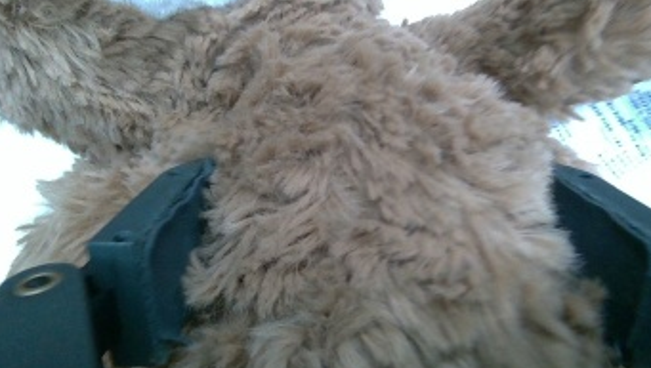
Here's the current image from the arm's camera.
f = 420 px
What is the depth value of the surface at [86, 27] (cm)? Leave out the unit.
10
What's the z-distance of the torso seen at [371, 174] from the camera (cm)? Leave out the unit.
8
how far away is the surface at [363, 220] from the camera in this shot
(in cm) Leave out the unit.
8
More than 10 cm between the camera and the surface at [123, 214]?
no
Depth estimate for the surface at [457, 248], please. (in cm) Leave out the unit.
7
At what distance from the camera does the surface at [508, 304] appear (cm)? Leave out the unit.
7
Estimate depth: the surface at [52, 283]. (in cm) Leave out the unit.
6
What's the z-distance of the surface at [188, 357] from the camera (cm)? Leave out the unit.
7
